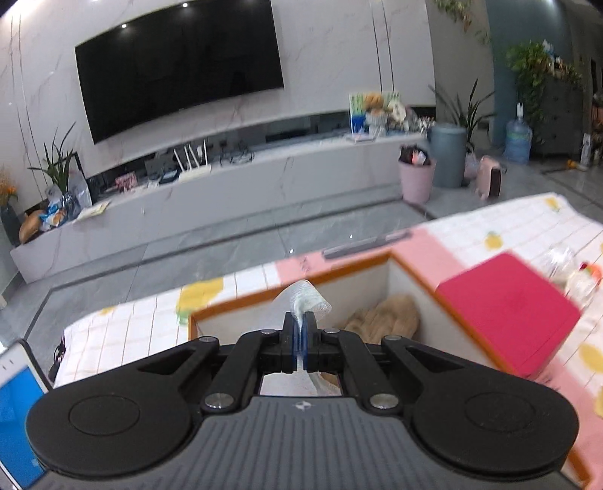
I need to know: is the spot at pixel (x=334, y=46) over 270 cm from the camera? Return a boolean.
False
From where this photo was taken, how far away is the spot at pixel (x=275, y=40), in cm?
123.9
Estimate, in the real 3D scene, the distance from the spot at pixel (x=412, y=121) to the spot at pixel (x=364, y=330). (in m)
1.848
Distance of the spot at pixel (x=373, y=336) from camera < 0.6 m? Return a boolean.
True
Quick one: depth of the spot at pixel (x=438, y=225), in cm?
51.6
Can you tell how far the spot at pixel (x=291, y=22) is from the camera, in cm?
126.2
